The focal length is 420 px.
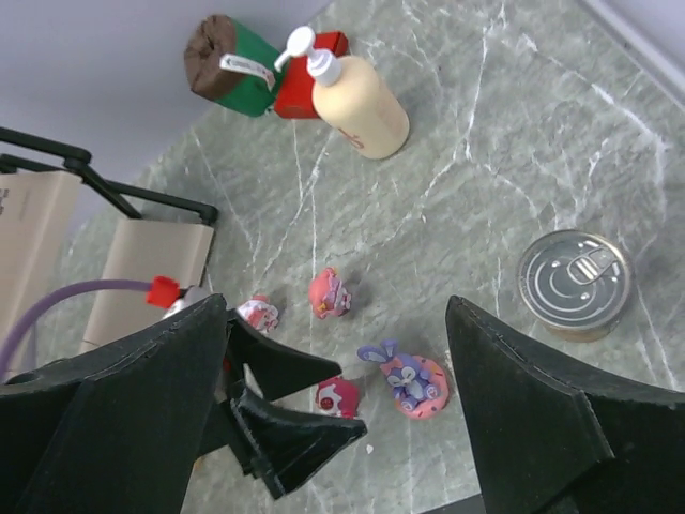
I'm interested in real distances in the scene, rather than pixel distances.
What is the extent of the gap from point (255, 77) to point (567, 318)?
0.531 meters

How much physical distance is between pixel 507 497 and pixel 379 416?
389 millimetres

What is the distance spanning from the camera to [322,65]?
1.373 feet

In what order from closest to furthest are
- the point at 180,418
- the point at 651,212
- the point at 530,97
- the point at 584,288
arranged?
the point at 180,418, the point at 584,288, the point at 651,212, the point at 530,97

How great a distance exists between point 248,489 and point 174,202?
0.426 m

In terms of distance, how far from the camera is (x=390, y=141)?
0.512 meters

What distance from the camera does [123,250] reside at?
74.8cm

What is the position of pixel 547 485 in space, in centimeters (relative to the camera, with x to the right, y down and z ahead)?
(3.5, 4.0, 7.3)

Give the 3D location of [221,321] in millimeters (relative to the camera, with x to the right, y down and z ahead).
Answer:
(-44, 23, 142)

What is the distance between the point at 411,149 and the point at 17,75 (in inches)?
23.59

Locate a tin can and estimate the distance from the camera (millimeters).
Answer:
(573, 284), 301 millimeters

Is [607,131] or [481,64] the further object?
[481,64]

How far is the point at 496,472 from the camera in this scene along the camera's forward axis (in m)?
0.099

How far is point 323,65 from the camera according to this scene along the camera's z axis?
0.419 meters

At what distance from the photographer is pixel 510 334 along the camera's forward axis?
0.106 metres

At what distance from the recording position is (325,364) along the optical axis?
40.8 centimetres

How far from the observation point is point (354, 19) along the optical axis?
2.091ft

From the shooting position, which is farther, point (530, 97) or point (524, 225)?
point (530, 97)
